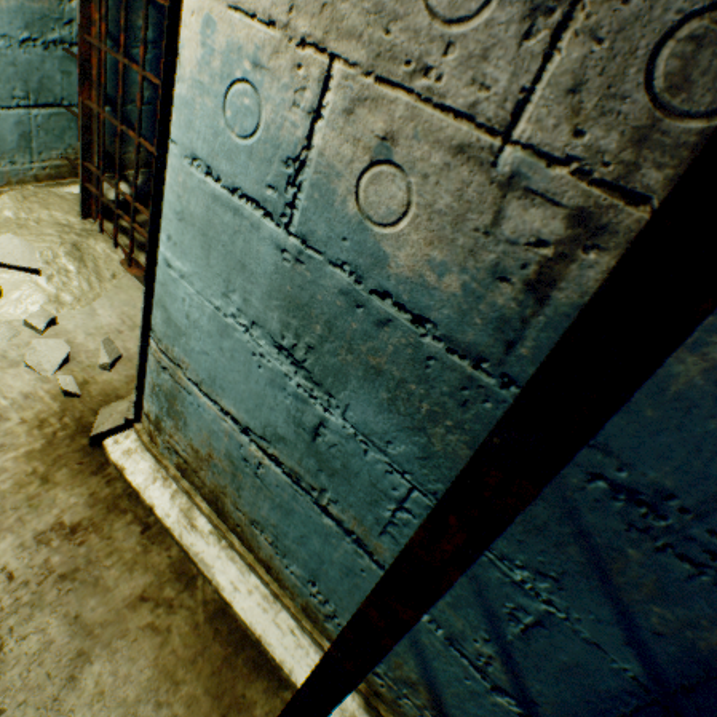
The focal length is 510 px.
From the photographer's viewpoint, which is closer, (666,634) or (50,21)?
(666,634)

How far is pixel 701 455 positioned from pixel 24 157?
323 cm

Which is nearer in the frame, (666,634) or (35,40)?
(666,634)

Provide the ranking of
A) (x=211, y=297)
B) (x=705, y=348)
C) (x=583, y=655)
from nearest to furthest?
(x=705, y=348) < (x=583, y=655) < (x=211, y=297)

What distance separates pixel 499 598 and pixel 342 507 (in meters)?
0.39

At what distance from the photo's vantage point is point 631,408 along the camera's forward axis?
787 mm

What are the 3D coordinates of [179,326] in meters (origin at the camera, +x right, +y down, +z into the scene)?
(-0.52, -0.10, 1.43)

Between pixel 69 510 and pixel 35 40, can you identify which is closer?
pixel 69 510

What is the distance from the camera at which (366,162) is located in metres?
0.88

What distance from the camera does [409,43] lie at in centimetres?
76

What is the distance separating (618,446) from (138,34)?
318cm

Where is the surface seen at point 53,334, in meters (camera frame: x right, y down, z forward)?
(-1.41, -0.11, 2.23)

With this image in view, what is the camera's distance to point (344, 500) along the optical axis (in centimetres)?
127

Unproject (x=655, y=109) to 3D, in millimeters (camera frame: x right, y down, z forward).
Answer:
(350, -299, 629)

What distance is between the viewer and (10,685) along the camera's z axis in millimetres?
1345

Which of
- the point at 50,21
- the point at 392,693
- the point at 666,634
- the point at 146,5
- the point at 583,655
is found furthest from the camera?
the point at 50,21

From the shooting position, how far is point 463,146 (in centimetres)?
77

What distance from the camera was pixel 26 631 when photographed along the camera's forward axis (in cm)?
144

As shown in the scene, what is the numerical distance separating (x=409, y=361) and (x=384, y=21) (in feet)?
1.89

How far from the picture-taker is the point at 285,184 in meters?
1.00

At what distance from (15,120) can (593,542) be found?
122 inches

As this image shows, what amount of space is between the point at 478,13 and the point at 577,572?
0.90 metres

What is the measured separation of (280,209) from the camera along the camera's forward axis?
3.39 ft
